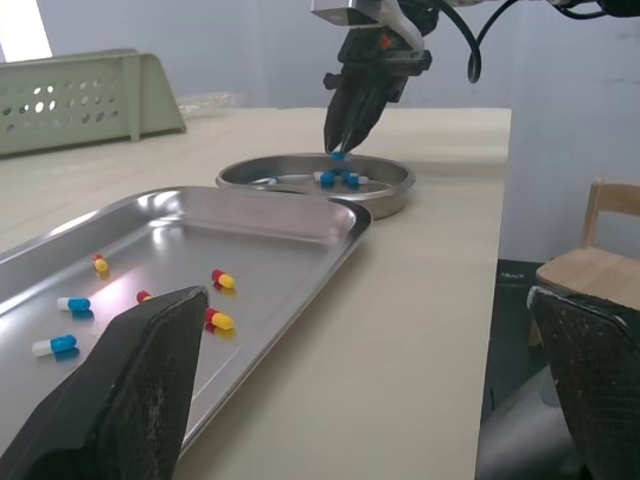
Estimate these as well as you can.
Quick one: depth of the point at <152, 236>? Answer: About 0.372 m
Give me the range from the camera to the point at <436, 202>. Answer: About 0.398 m
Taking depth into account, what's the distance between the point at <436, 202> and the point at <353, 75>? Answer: About 0.139 m
